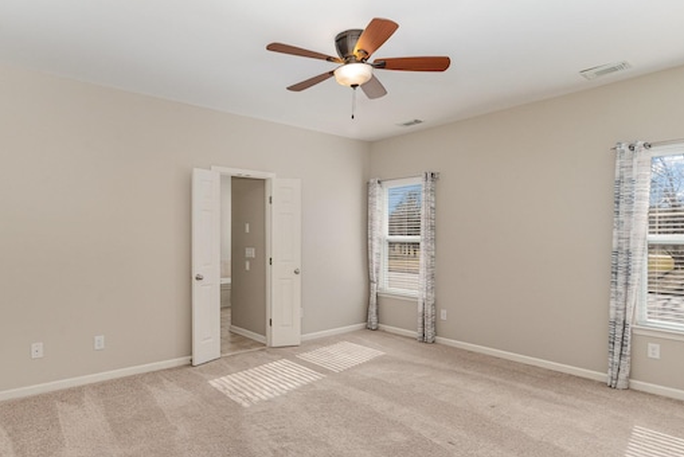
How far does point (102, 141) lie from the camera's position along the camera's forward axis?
3830 millimetres

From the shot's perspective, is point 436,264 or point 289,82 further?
point 436,264

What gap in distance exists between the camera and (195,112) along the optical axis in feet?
14.7

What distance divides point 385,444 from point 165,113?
3731 mm

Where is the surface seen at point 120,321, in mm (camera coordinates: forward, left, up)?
(3858, 2178, -917)

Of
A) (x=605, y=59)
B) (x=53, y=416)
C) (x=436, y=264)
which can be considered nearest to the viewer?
(x=53, y=416)

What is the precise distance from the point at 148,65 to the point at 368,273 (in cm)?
399

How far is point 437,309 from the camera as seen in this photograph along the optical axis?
17.7 feet

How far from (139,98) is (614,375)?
5.24m

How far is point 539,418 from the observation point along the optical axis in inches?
124

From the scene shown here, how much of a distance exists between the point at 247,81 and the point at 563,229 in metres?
3.46

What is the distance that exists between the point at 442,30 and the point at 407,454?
2.87 meters

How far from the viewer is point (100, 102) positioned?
3828mm

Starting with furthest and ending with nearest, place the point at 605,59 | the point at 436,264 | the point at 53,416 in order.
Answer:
the point at 436,264, the point at 605,59, the point at 53,416

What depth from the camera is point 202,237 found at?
4.34m

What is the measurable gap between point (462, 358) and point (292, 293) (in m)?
2.16

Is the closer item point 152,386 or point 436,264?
point 152,386

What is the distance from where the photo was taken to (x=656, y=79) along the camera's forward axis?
12.6 feet

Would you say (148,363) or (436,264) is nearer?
(148,363)

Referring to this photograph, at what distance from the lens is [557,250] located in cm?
439

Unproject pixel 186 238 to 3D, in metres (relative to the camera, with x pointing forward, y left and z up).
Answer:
(4.35, 1.69, -0.11)

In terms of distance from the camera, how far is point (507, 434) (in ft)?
9.43

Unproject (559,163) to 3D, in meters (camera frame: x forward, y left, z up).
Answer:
(4.40, -2.21, 0.66)
